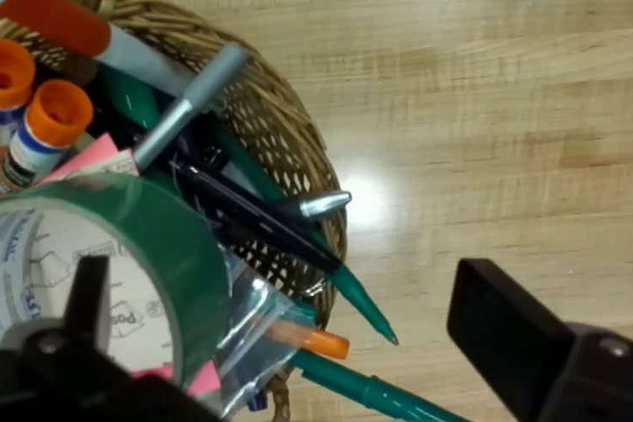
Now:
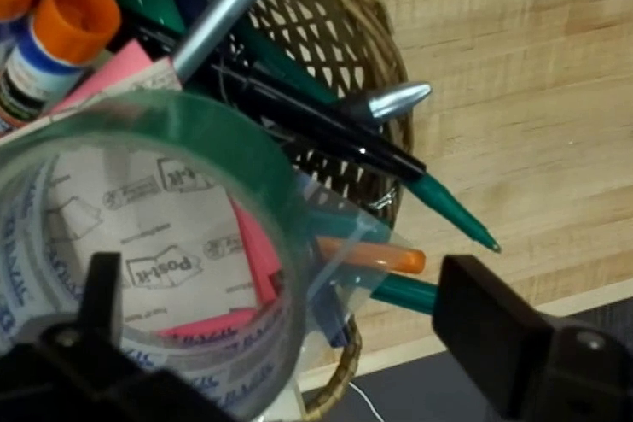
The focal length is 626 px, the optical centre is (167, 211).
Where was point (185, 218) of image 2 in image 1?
[133, 279]
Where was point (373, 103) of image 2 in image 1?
[303, 205]
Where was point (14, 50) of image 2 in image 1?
[16, 132]
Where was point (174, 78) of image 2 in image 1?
[133, 166]
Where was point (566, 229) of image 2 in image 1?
hidden
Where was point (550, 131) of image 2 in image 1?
[547, 257]
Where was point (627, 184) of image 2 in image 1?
out of view
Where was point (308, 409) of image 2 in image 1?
out of view
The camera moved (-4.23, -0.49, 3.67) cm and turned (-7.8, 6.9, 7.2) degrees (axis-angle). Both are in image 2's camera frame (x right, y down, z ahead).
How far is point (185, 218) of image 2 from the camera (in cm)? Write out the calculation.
Match in image 1: (133, 279)
Lens distortion: small
Without the rotation = (133, 279) rotated by (7.8, -6.9, -7.2) degrees = (61, 202)
Disparity in x = 61 − 185 = -124 px
Pixels from centre = 61 − 167 = -106 px
Depth = (focal length × move right − pixels from centre × move ahead) / disparity = (626 × (-4.23) − (-106) × 3.67) / (-124) = (-2647.98 − (-389.02)) / (-124) = -2258.96 / (-124) = 18.2 cm
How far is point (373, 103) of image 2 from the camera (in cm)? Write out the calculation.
Match in image 1: (303, 205)
Lens distortion: small
Without the rotation = (303, 205) rotated by (7.8, -6.9, -7.2) degrees = (220, 108)
Disparity in x = 220 − 373 = -153 px
Pixels from centre = 220 − 167 = 53 px
Depth = (focal length × move right − pixels from centre × move ahead) / disparity = (626 × (-4.23) − 53 × 3.67) / (-153) = (-2647.98 − 194.51) / (-153) = -2842.49 / (-153) = 18.6 cm
